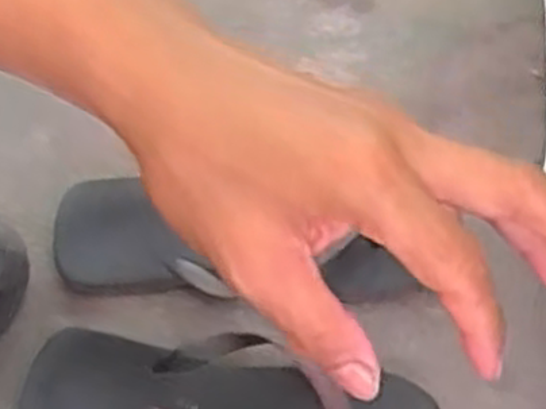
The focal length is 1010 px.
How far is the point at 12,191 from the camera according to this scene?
752 millimetres

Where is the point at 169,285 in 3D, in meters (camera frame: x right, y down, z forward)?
(-0.071, 0.056, 0.713)

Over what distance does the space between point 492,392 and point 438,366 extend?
0.131 feet

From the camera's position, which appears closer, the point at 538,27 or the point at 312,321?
the point at 312,321

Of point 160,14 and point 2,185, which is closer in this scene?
point 160,14

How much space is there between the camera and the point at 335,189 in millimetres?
307

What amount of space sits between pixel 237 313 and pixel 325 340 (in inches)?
14.73

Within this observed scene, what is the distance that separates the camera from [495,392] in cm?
65.7

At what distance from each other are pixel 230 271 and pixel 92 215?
1.363 feet

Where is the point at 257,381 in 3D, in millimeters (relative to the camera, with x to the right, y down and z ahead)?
(-10, 116, 669)

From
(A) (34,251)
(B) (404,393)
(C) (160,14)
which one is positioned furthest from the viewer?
(A) (34,251)

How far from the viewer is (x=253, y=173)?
0.32m

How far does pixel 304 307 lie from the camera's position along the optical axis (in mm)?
328

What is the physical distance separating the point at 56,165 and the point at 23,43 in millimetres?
419

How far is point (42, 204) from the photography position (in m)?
0.74

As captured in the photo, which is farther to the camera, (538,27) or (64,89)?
(538,27)

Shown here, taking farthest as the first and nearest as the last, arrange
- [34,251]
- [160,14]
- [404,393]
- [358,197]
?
[34,251]
[404,393]
[160,14]
[358,197]

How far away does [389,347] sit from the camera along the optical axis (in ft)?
2.25

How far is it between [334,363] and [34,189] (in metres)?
0.46

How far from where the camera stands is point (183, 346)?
2.276ft

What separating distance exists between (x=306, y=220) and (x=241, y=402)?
36.4cm

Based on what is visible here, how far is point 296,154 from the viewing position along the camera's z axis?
311 millimetres

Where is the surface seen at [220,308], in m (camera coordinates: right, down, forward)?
(-0.035, 0.071, 0.704)
